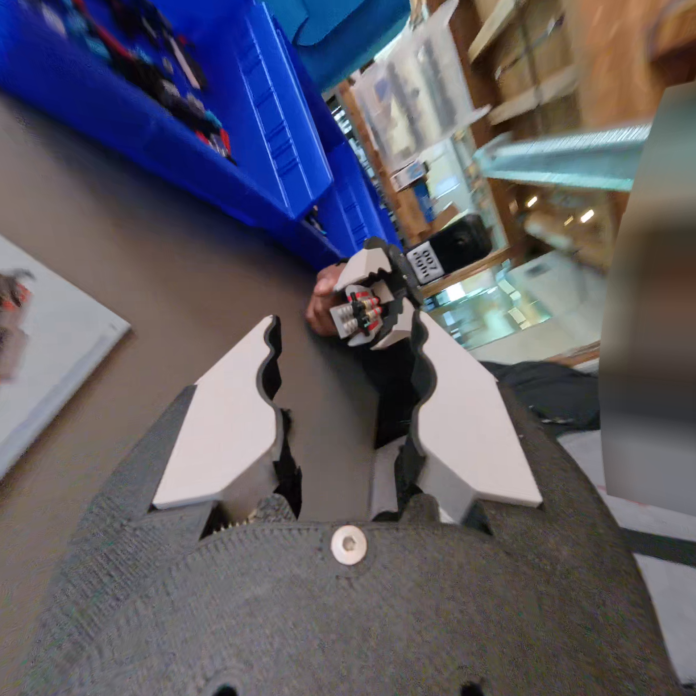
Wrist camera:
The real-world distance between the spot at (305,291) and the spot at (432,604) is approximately 36 centimetres.
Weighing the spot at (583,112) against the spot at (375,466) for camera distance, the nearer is the spot at (375,466).
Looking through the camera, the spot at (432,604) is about 4 centimetres away.
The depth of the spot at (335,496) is 27 centimetres.
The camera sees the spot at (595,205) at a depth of 395 centimetres.
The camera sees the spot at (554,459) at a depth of 7 centimetres.
